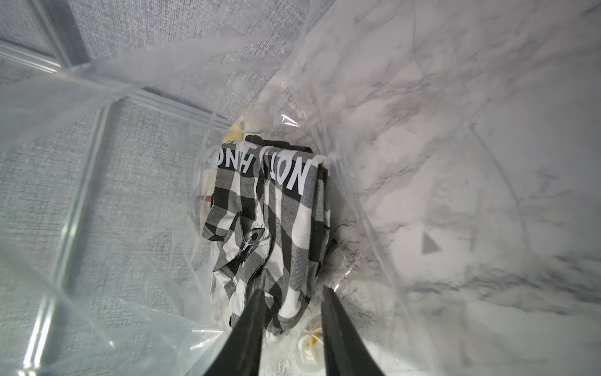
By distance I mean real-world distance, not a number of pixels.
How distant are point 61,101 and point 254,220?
2.420ft

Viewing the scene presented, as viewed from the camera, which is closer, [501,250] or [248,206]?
[501,250]

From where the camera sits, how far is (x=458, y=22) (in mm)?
186

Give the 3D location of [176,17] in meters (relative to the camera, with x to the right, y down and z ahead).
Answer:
(-0.269, -0.356, 0.485)

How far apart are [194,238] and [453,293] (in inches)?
32.20

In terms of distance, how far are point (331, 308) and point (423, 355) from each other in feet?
0.452

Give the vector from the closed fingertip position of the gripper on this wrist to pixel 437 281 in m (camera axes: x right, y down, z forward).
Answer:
(0.114, 0.022, 0.071)

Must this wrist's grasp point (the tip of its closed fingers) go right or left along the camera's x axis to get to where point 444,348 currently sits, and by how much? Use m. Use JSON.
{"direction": "right", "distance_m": 0.111}

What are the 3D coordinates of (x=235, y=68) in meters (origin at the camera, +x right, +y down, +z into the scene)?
(-0.165, -0.307, 0.605)

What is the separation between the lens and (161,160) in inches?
30.08

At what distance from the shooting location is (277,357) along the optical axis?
32.4 cm

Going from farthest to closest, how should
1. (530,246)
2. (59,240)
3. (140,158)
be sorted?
1. (140,158)
2. (59,240)
3. (530,246)

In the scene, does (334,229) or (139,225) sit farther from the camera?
(139,225)

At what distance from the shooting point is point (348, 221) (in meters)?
0.252

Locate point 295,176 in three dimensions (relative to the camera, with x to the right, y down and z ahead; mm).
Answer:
(3, -7, 245)

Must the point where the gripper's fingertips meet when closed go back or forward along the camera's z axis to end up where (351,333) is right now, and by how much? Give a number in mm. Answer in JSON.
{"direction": "back", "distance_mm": 25}

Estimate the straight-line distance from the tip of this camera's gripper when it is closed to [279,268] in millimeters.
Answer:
182

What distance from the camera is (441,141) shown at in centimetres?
18.1

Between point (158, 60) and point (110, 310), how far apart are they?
2.348 feet

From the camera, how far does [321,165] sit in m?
0.225

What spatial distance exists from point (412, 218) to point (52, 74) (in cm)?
98.4

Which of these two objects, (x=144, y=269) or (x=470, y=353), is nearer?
(x=470, y=353)

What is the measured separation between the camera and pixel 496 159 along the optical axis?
14.9 cm

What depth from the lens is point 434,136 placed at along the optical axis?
7.37 inches

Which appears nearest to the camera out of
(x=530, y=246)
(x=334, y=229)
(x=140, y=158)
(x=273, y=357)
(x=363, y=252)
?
(x=530, y=246)

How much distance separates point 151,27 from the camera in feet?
1.693

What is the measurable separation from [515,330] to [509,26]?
0.195 m
